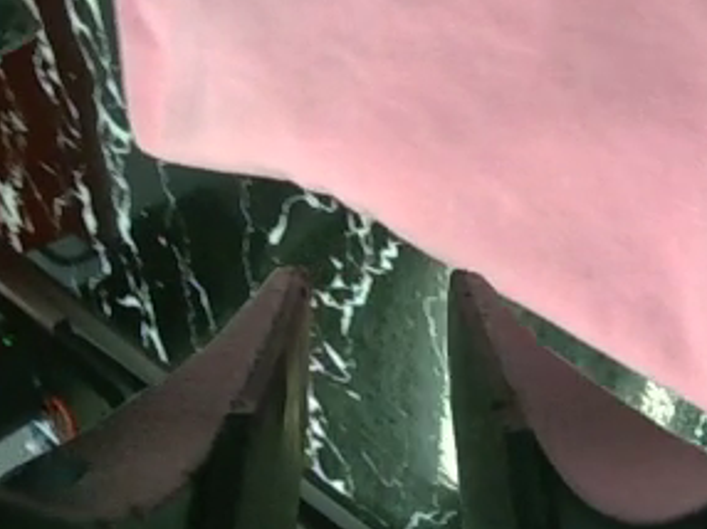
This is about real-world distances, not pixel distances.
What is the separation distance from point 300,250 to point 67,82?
0.502 ft

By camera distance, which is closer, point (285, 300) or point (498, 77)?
point (285, 300)

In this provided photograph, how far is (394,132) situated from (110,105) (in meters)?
0.234

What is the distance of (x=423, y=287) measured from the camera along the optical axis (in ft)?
1.088

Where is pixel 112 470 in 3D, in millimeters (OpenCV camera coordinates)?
(-18, 15, 76)

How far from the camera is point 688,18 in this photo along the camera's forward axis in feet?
0.567

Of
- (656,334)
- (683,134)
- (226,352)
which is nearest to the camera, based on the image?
(226,352)

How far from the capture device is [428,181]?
0.227 metres

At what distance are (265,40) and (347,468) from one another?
0.734 ft

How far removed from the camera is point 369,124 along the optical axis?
0.234 metres

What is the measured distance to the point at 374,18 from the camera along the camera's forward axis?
0.228m

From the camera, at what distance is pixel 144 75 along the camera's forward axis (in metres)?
0.314

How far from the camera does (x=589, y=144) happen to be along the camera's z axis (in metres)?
0.195

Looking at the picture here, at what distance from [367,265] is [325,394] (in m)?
0.082

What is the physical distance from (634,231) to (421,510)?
0.753 ft

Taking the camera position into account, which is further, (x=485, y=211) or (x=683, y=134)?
(x=485, y=211)

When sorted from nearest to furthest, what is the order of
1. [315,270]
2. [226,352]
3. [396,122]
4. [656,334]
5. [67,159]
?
[226,352], [656,334], [396,122], [315,270], [67,159]

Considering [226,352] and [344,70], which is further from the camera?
[344,70]

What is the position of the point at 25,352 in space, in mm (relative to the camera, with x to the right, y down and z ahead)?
(-200, 52, 608)

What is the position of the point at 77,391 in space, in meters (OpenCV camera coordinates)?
(-0.162, 0.074, 0.588)

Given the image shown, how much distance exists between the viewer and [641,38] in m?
0.180

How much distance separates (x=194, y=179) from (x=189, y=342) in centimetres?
10.2

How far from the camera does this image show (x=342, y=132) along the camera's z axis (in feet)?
0.789
